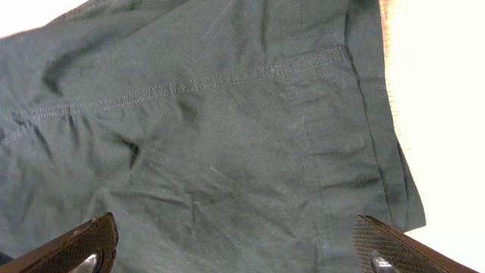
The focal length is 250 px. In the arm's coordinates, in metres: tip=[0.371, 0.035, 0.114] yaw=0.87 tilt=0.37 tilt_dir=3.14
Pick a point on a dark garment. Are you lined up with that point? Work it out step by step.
Dark garment: at (195, 118)
Spot straight below the gripper: (275, 154)
Offset right in the image: about -0.073 m
Offset up in the image: about 0.030 m
Image right, in the arm's axes = (cos(yaw), sin(yaw)) = (cos(0.87), sin(0.87)) = (0.645, 0.764)
Image up, in the arm's axes = (-sin(yaw), cos(yaw)) = (-0.764, 0.645)
Move = offset right * image right + offset up * image up = -0.073 * (0.645, 0.764) + 0.030 * (-0.764, 0.645) = (-0.070, -0.036) m
Goal = tip + move = (0.371, 0.035) + (-0.070, -0.036) = (0.301, -0.001) m
Length of the move = sqrt((-0.070)^2 + (-0.036)^2) = 0.079 m
Lined up (within 0.02 m)? 0.079 >= 0.02, so no
